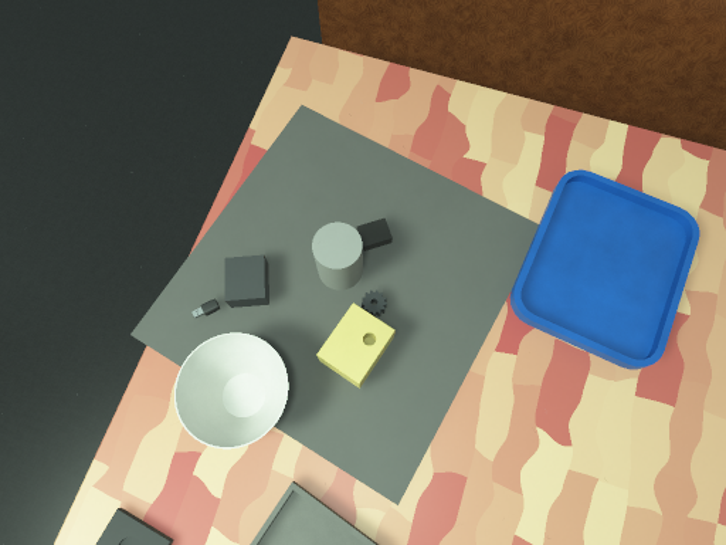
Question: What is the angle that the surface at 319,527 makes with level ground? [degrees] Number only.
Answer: 0

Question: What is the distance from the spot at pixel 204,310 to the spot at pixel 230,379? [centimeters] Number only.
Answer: 8

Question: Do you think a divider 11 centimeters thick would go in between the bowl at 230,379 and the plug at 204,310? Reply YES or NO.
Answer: NO.

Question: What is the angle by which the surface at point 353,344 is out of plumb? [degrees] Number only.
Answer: 90

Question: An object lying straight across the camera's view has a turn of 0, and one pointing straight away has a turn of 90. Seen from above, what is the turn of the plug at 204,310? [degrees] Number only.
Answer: 28

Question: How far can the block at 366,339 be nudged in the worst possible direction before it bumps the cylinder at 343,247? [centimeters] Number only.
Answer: 3

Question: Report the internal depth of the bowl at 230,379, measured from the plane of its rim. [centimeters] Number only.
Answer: 6

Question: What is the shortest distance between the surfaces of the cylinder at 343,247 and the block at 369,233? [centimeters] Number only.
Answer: 1

